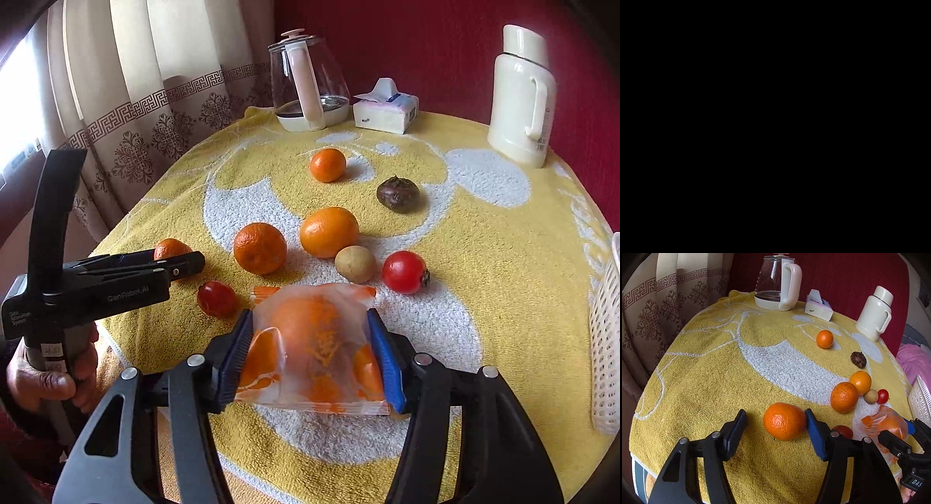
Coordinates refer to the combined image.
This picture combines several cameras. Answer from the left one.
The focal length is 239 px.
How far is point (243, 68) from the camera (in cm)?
67.5
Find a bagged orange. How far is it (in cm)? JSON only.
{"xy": [310, 342], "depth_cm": 9.8}
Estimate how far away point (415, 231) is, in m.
0.190
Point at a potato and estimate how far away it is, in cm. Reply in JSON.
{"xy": [354, 264], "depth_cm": 15.4}
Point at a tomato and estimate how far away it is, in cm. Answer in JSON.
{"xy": [405, 271], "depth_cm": 13.9}
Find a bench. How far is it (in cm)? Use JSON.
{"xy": [485, 271], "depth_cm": 14.8}
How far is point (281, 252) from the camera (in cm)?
17.5
